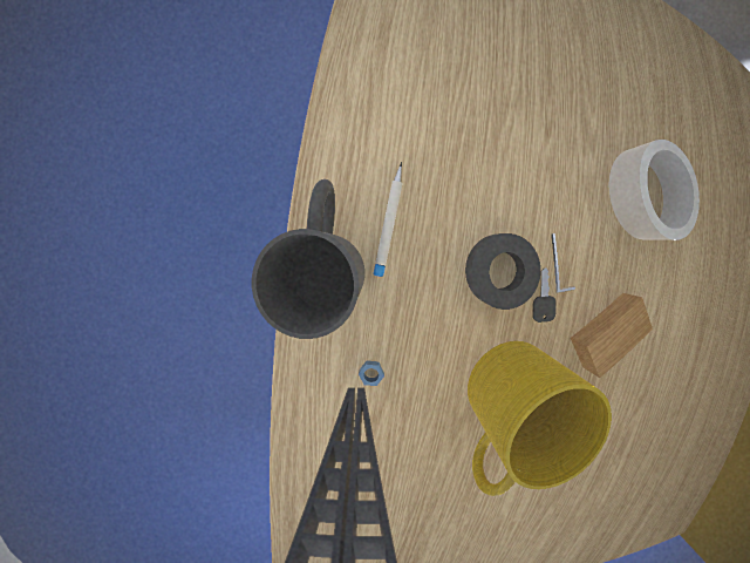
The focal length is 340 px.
how far forward along the tool axis is the pen relative to the finger tips
6 in
how far left or right do the fingers have to go to be in line with the block
right by 9 in
I'm teleoperating. How do I nudge the gripper in its own frame to get to the mug at column 547, row 429?
right by 6 in, down by 5 in and forward by 3 in
Give the two-axis move, ignoring depth, that centers the gripper on the pen.
right by 1 in and up by 1 in
How far should the end effector advance along its axis to be level with the roll of tape at column 522, row 277?
6 in
To center the gripper on the hex key at column 557, row 270, go left or right?
right
From the tips of the fingers, how far forward along the approach axis is the nut?
5 in
